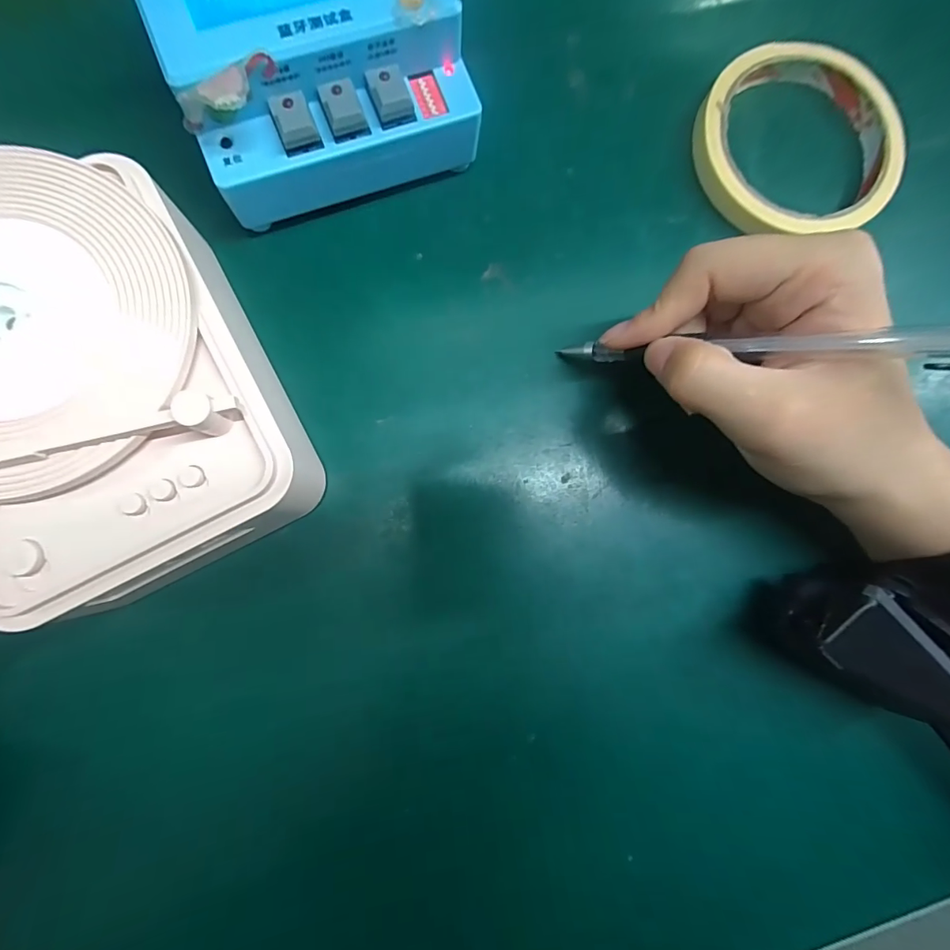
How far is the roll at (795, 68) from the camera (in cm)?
20.5
